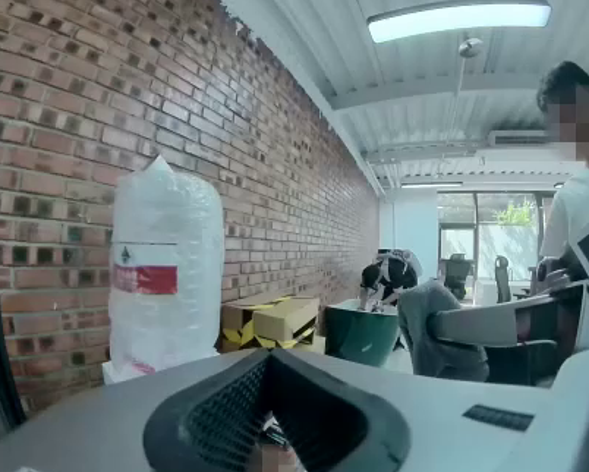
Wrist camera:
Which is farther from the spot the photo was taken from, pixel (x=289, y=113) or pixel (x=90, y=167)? Pixel (x=289, y=113), by depth.
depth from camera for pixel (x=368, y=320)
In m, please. Approximately 1.58 metres.
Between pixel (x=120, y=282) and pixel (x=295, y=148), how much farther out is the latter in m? Looks like 1.12 metres.
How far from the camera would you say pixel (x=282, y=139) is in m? 1.37 metres from the camera.
